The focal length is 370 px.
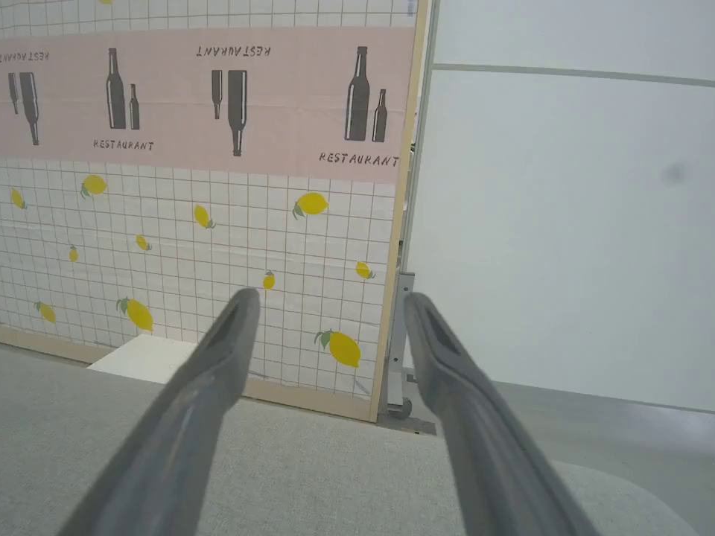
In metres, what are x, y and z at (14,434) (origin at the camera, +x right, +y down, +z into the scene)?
(-0.345, 0.169, 0.328)

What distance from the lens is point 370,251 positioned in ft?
2.840

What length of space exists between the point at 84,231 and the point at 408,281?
0.913 metres

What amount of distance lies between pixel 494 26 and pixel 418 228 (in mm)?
504

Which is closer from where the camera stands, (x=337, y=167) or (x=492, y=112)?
(x=337, y=167)

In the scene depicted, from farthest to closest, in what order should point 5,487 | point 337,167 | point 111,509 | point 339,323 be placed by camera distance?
point 339,323 > point 337,167 > point 5,487 > point 111,509

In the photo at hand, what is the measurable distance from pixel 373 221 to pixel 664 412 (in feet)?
3.243

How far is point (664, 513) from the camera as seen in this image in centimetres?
38.3

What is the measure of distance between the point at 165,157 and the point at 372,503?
0.871 meters

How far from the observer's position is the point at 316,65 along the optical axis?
776 mm

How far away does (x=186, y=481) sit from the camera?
0.061 m

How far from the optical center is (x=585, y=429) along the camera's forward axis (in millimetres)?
1101

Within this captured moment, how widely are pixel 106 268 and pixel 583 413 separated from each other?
1.414 m

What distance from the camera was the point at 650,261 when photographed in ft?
3.206

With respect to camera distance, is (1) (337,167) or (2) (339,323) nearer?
(1) (337,167)

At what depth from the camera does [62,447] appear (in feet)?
1.061

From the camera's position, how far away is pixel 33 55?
2.731ft

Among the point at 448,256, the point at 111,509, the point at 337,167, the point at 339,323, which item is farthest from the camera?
the point at 448,256

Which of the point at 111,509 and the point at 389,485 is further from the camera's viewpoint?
the point at 389,485

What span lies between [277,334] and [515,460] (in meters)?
0.930

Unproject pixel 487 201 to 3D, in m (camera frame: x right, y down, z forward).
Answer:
(0.331, -0.171, 0.987)

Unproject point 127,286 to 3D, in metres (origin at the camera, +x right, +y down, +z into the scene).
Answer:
(-0.646, 0.052, 0.977)

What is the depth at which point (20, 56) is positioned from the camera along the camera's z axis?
2.744ft
